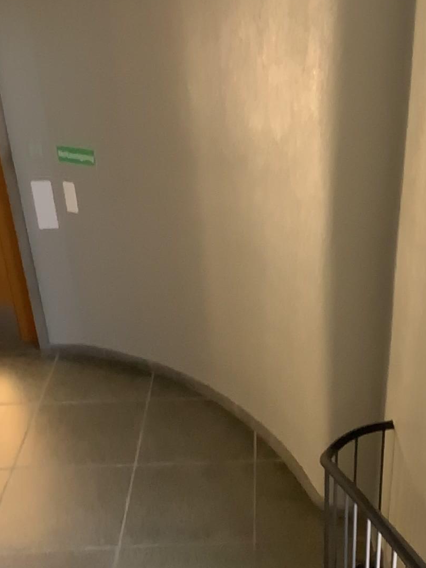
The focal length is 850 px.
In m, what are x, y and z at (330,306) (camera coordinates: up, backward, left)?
(-0.10, -3.98, -0.55)

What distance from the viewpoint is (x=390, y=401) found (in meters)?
3.51

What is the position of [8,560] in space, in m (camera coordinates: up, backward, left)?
(-1.43, -4.38, 1.06)

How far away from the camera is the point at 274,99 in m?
4.10

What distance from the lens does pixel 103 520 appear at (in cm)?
469

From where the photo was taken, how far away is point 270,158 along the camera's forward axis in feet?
14.0

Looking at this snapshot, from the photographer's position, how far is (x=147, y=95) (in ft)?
16.8

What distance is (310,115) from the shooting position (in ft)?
12.6

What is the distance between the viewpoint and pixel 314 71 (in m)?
3.71

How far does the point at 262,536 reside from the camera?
4.46 metres

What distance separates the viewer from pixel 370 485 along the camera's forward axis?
3903mm

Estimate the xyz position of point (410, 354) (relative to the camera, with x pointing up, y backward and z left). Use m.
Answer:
(-0.28, -3.34, -0.78)
